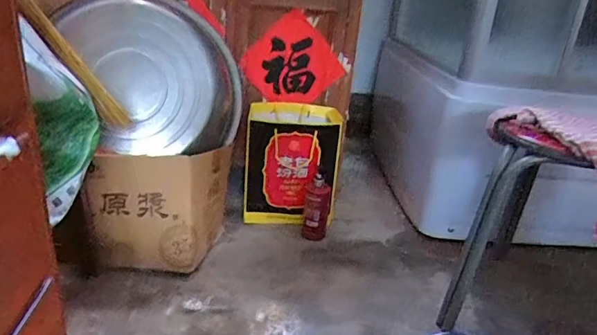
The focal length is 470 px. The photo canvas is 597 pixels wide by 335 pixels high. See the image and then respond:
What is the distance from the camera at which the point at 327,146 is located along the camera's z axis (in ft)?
4.18

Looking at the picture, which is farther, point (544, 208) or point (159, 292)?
point (544, 208)

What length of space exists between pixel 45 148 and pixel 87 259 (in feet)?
1.55

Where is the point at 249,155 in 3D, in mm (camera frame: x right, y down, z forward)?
(-131, -32, 1248)

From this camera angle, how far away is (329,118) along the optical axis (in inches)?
50.82

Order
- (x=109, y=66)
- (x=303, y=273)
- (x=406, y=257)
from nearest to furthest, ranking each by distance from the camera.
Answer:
(x=109, y=66), (x=303, y=273), (x=406, y=257)

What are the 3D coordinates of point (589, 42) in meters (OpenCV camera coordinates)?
(0.767, -0.329, 1.229)

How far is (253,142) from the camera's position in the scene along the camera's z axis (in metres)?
1.23

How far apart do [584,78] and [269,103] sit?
0.82 m

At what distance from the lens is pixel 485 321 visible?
1.04 m

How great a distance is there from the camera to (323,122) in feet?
4.13

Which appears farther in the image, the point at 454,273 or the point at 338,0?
the point at 338,0

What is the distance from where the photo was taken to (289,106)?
51.66 inches

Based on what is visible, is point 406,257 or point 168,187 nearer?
point 168,187

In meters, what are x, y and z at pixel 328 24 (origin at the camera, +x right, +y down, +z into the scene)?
(0.084, -0.397, 1.296)

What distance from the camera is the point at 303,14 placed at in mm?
1208

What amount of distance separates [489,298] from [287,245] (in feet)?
1.66

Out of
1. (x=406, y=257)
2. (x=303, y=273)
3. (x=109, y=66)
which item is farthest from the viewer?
(x=406, y=257)

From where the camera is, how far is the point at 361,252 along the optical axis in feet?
4.16

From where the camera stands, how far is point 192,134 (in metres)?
1.13

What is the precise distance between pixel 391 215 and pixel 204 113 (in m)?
0.61

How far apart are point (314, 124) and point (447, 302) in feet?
1.79

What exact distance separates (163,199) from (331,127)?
0.49 metres
